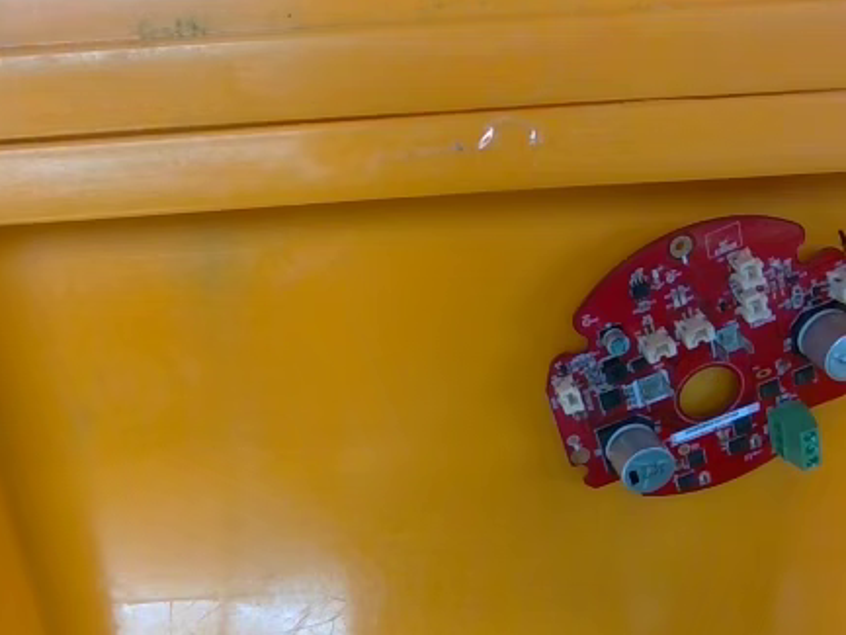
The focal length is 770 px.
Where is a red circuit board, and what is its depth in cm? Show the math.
Position in the image: (700, 272)
Edge pixels: (563, 354), (800, 354)
Size in the image = 800 − 563 = 237 px
Actual size ≈ 6.9 cm
Distance from the camera = focal length × actual size / size in the image = 770 × 6.9 / 237 = 22.4 cm
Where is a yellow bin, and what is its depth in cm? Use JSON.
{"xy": [241, 266], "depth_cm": 22.0}
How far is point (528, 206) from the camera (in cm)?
21.3
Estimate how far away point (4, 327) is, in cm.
22.7
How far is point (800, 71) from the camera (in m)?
0.143
